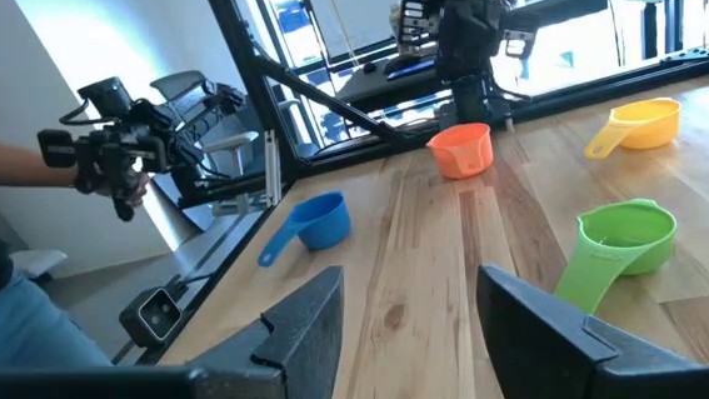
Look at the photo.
Prompt: If you guide a person sharing the camera's view toward the green cup by clock directions, with 12 straight ahead, is it closer to 9 o'clock or 3 o'clock?
(1) 9 o'clock (2) 3 o'clock
Response: (2) 3 o'clock

Prompt: If the gripper was sweeping leftward in the camera view to line up with the handle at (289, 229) and stopped now, which describes its error, stopped short or overshot?
(1) overshot (2) stopped short
Response: (2) stopped short

Prompt: Which has fewer pixel columns between it and the image's left edge: the handle or the green cup?
(1) the handle (2) the green cup
Response: (1) the handle

